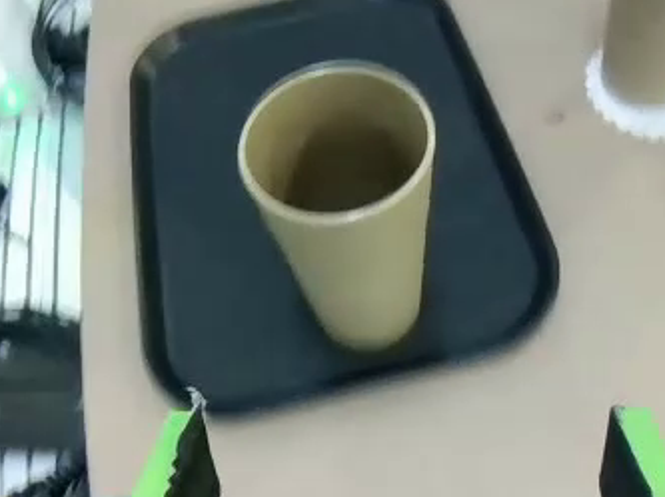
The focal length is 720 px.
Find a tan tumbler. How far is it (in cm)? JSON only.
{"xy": [336, 150], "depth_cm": 37.4}
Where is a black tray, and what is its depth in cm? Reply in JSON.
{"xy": [230, 328], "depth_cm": 44.4}
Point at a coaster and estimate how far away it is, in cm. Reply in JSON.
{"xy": [660, 124], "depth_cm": 50.8}
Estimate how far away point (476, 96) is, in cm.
52.2
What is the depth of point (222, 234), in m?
0.482
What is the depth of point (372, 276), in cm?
34.2
